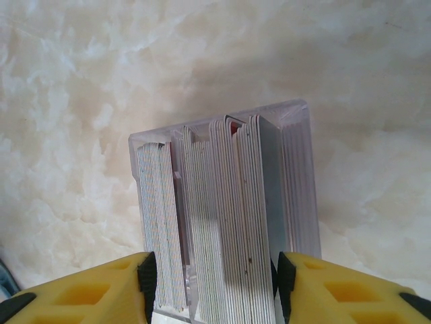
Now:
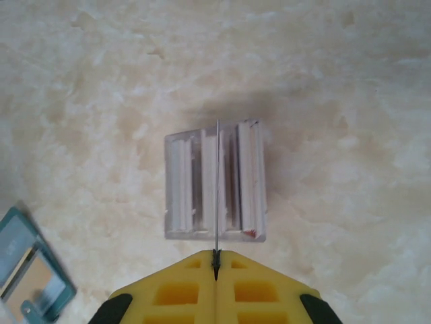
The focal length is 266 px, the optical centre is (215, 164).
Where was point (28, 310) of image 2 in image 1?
out of view
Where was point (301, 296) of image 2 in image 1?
on the gripper
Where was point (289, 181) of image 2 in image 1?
[346, 203]
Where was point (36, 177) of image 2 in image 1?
out of view
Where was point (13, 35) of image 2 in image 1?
out of view
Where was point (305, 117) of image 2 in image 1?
[379, 85]
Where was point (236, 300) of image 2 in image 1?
on the gripper
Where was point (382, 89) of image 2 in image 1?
out of view
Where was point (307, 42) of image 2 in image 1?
out of view
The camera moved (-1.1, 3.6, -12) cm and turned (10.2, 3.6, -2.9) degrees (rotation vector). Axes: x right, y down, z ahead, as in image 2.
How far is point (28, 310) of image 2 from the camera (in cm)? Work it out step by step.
Same point in image 1: out of view, so can't triangulate
Estimated depth ~ 32.3 cm
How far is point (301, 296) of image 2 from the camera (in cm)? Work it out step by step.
Same point in image 1: it moves with the camera, so can't triangulate
Estimated depth ~ 6.2 cm
